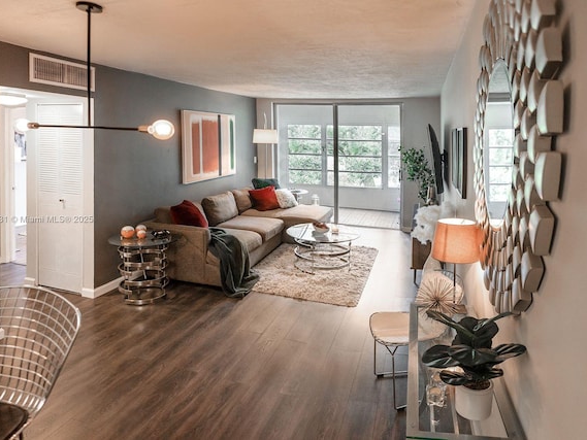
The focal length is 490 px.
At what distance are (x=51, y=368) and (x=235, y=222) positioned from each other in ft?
16.1

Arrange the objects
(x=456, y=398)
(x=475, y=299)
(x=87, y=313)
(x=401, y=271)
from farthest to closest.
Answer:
(x=401, y=271) > (x=87, y=313) > (x=475, y=299) > (x=456, y=398)

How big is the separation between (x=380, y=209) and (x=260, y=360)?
6096 mm

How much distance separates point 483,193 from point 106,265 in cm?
424

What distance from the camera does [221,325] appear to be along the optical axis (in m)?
4.46

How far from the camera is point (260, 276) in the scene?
19.3 ft

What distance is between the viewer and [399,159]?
8971 millimetres

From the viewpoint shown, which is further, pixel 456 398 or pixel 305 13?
pixel 305 13

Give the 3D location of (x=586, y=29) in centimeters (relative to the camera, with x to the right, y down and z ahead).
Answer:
(61, -40, 102)

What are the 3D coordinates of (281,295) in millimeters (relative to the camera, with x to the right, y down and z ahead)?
(-133, 812, 5269)

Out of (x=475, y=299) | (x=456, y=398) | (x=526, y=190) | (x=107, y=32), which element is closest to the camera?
(x=526, y=190)

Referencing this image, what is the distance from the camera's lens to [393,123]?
8947 mm

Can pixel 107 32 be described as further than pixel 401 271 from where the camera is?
No

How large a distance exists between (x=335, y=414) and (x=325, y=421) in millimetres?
102

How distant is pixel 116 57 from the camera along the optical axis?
4499 millimetres

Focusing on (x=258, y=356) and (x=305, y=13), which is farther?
(x=258, y=356)

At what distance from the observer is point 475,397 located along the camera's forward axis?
1.55m

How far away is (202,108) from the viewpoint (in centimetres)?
713

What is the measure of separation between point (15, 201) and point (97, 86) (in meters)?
4.06

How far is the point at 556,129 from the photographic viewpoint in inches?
44.6

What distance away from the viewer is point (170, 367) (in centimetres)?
362

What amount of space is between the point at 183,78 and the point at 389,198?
4.73 metres

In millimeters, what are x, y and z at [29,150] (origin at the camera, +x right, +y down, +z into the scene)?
(-2898, -758, 5348)
